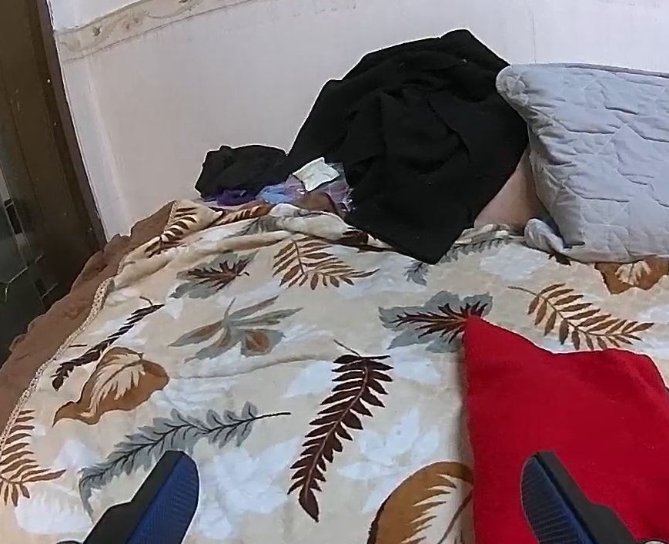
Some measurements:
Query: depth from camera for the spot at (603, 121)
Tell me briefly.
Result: The spot at (603, 121) sits 65.1 centimetres from the camera.
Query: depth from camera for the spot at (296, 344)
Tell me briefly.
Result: The spot at (296, 344) sits 54.8 centimetres from the camera.
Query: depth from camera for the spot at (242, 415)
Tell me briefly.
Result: The spot at (242, 415) sits 45.3 centimetres from the camera.
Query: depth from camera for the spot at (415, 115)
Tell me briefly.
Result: The spot at (415, 115) sits 82.8 centimetres from the camera.
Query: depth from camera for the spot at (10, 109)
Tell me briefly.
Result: The spot at (10, 109) sits 94.8 centimetres from the camera.
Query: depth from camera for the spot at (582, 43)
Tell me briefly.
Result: The spot at (582, 43) sits 89.7 centimetres from the camera.
